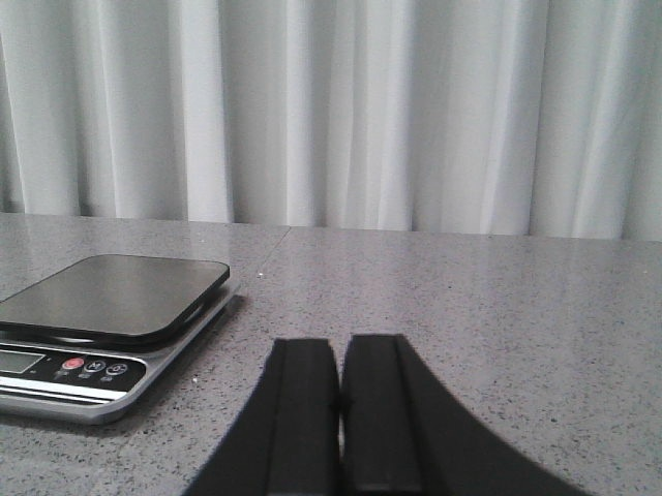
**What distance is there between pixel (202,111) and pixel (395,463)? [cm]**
69.6

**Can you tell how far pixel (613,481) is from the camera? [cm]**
25.8

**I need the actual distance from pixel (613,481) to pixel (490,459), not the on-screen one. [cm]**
24.7

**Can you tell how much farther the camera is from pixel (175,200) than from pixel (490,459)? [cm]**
72.1

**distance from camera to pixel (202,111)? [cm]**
70.9

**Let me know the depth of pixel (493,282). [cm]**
52.4

